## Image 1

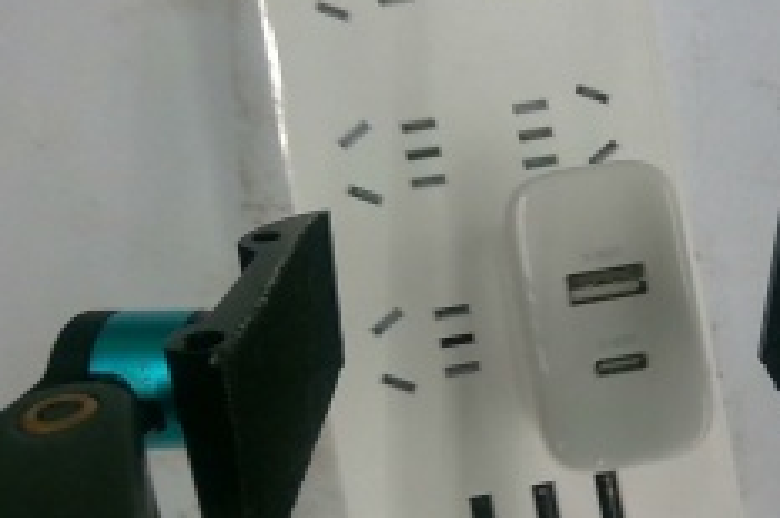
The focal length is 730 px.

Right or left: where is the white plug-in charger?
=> right
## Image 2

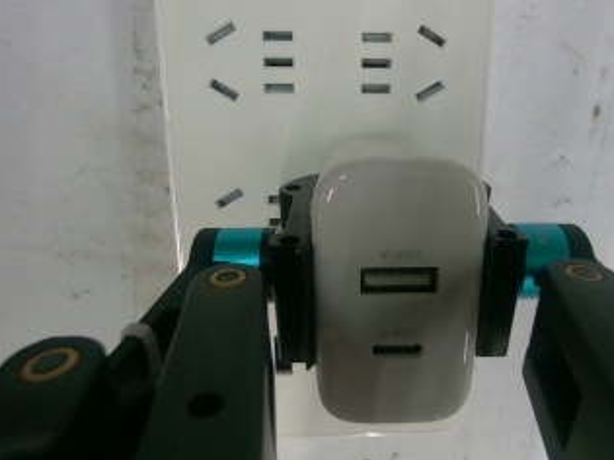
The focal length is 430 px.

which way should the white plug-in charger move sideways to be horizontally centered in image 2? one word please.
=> left
